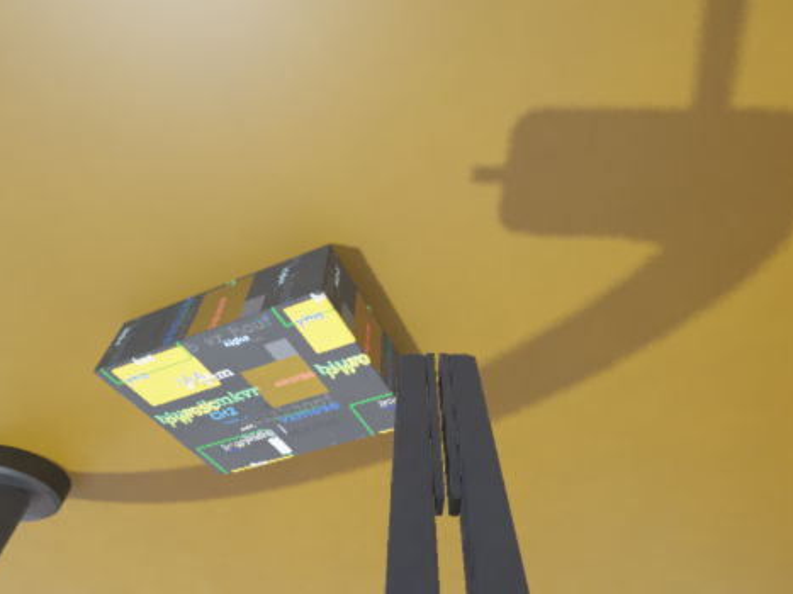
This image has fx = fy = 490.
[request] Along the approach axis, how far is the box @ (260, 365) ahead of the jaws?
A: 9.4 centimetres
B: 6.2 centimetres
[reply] A
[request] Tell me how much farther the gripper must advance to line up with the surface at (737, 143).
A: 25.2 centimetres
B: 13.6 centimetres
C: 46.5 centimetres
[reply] B
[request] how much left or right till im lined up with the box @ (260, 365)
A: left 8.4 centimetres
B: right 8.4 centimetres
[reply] A
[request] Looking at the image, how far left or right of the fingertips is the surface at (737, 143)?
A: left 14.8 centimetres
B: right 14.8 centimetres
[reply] B
